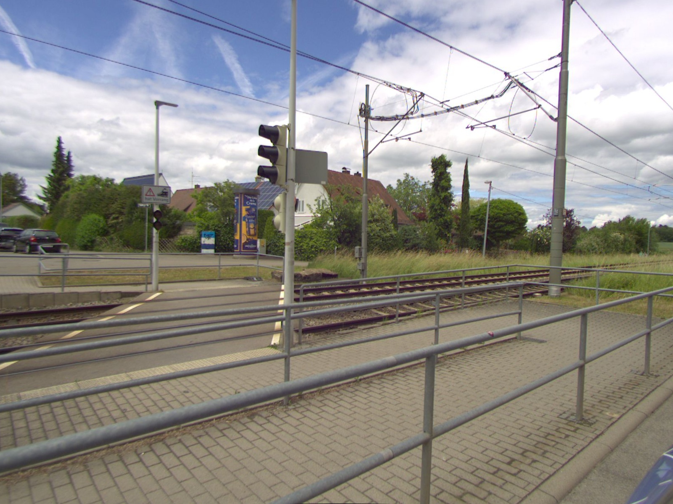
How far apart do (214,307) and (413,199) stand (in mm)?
49112

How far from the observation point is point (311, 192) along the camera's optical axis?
4129 cm

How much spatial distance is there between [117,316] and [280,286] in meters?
5.85

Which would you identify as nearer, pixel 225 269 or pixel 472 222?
pixel 225 269

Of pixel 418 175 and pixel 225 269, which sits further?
pixel 418 175

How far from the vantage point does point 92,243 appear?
2727cm

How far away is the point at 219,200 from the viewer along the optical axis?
27566 mm

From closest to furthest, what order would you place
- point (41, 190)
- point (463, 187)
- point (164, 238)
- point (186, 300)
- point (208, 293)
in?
point (186, 300)
point (208, 293)
point (164, 238)
point (463, 187)
point (41, 190)

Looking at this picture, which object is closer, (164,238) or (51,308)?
(51,308)

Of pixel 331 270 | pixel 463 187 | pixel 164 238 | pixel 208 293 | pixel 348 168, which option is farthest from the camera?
pixel 348 168

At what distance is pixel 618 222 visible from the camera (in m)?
68.8

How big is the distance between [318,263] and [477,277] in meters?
7.85

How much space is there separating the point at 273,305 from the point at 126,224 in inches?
815

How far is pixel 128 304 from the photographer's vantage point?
32.7 feet

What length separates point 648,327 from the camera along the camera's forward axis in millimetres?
7621

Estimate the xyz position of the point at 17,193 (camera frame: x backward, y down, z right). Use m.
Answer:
(-55.07, -7.38, -41.81)

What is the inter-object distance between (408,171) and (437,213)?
24596 mm

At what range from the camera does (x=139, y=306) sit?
32.1 feet

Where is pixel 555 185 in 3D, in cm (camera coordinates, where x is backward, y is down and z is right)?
(-1245, -192, 660)

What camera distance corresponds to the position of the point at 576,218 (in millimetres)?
52111

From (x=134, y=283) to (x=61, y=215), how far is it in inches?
906

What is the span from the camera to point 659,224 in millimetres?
71708

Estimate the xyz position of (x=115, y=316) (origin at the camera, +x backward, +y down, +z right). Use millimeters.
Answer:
(-8472, 1260, -4454)
